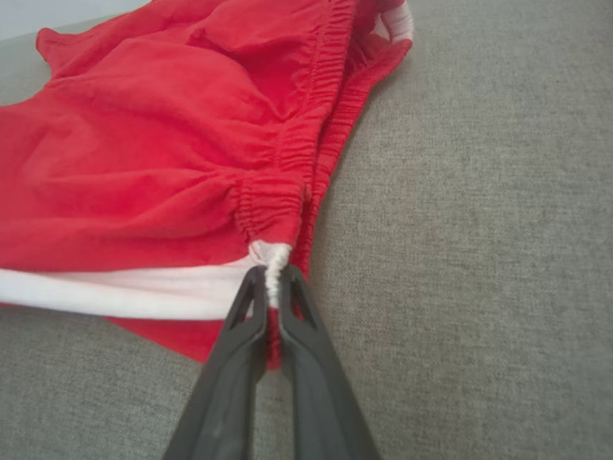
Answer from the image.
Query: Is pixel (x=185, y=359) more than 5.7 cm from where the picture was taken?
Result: yes
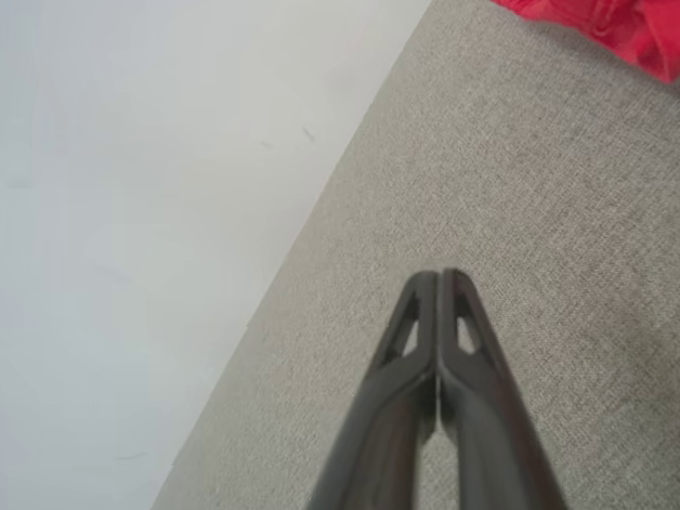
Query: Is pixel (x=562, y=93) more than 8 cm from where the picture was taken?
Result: yes
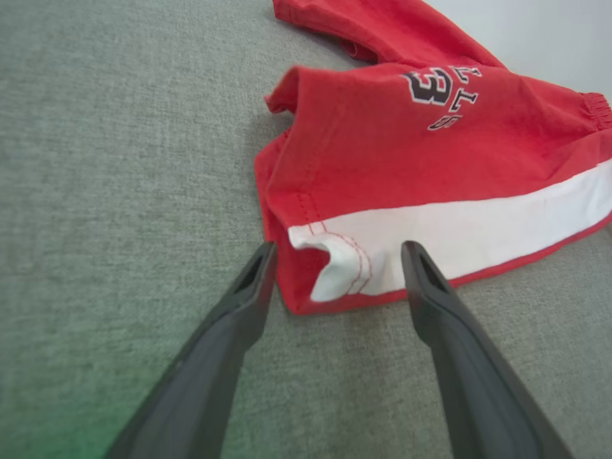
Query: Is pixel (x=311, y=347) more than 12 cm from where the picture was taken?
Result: no
